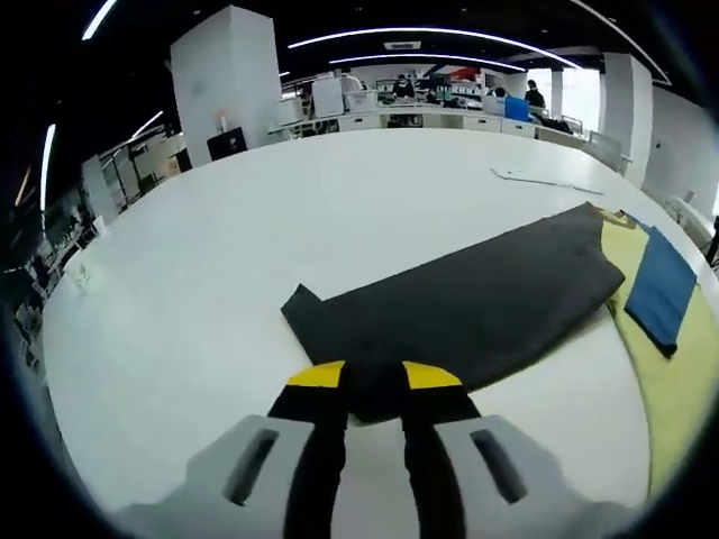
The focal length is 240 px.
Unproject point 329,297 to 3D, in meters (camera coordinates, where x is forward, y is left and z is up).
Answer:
(0.174, 0.030, -0.025)

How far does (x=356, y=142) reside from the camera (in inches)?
25.06

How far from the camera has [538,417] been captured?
3.32 inches

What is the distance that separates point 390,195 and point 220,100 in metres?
2.585

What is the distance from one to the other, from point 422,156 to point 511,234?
1.036 feet

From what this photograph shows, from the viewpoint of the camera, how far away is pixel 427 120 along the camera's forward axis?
393.4cm

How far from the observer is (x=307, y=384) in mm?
85

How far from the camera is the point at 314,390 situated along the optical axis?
0.082 m

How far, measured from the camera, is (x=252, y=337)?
148 millimetres

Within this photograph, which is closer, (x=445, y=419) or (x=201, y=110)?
(x=445, y=419)

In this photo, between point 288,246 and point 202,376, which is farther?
point 288,246

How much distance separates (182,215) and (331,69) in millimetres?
6658

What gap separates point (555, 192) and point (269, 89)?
3.019 meters

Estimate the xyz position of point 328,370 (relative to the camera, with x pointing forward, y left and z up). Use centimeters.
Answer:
(9.8, 1.9, -4.8)

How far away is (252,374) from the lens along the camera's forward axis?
0.126 m

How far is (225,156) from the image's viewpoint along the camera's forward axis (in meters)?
1.840

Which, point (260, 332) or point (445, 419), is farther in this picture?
point (260, 332)
